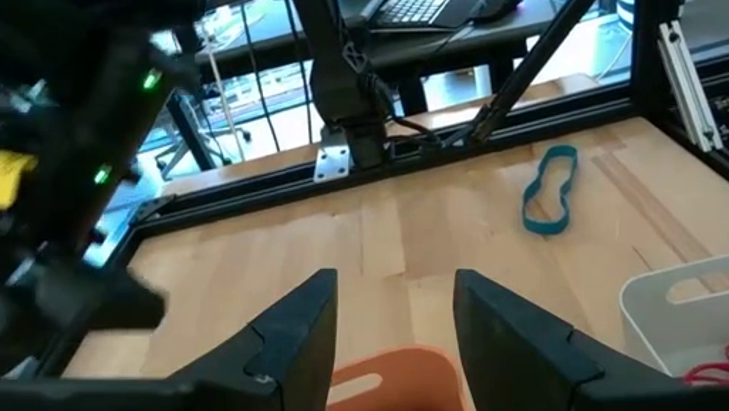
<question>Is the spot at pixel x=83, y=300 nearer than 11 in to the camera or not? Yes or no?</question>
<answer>yes</answer>
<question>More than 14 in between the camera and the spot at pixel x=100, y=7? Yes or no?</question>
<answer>no</answer>
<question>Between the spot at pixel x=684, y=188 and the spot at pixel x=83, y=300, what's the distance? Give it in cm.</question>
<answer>51.7</answer>
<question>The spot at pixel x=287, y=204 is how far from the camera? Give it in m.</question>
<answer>0.640</answer>
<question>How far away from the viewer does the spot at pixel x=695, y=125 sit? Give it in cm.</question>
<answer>50.1</answer>
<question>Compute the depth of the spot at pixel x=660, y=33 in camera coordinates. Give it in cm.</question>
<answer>52.1</answer>
